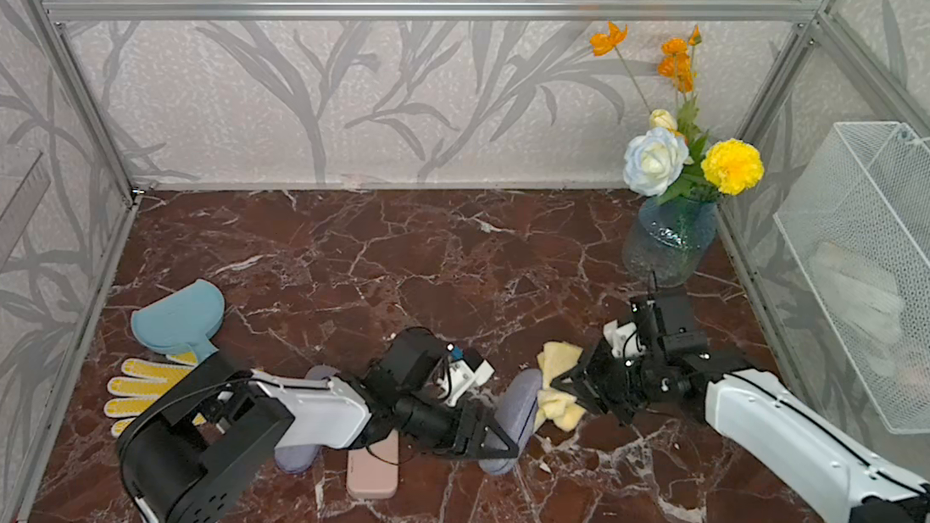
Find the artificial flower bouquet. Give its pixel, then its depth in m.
(675, 157), 0.799 m
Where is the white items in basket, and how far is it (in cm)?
(868, 299), 78.2 cm
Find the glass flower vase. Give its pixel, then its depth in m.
(663, 242), 1.004 m
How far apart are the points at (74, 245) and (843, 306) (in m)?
1.176
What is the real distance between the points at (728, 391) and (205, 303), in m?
0.795
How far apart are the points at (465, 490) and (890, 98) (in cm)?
77.0
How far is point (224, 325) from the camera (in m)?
1.030
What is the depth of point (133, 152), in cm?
120.0
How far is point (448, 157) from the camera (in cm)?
122.4
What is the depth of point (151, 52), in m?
1.042
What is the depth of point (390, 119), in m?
1.164
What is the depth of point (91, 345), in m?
1.018
